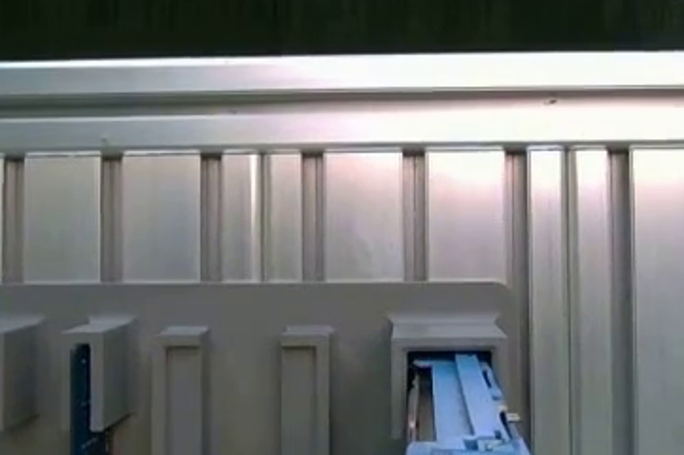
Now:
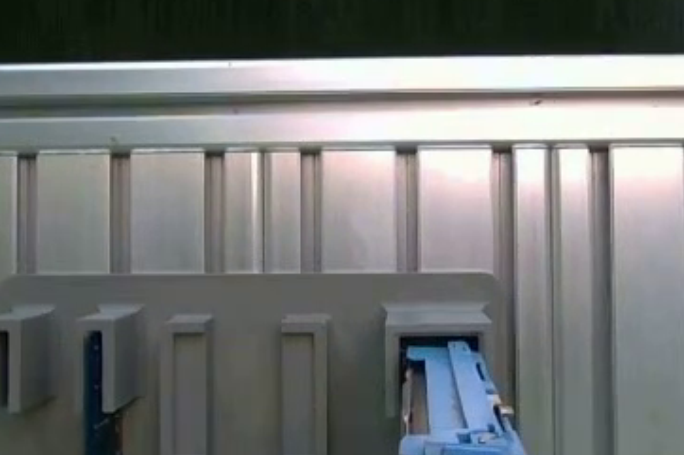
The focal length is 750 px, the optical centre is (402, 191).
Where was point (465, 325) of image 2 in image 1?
[477, 339]
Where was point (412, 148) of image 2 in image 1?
[420, 150]
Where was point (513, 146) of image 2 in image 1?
[527, 147]
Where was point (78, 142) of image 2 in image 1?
[67, 144]
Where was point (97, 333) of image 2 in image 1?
[85, 346]
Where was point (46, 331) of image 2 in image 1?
[31, 344]
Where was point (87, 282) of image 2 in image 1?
[76, 292]
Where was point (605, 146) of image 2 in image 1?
[625, 147]
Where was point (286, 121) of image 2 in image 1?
[287, 122]
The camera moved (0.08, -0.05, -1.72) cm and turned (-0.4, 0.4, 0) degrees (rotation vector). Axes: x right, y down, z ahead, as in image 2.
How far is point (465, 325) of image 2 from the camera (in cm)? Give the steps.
In image 1: (477, 339)
Lens distortion: small
Corrected for the turn = (477, 339) rotated by (0.4, -0.4, 0) degrees = (472, 333)
Disparity in y = 333 - 325 = 8 px, too small to triangulate
Estimated depth ≈ 26.3 cm
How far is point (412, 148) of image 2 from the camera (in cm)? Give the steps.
In image 1: (420, 150)
Lens distortion: small
Corrected for the turn = (420, 150) rotated by (0.4, -0.4, 0) degrees = (415, 145)
Disparity in x = 415 - 412 = 3 px, too small to triangulate
Estimated depth ≈ 30.7 cm
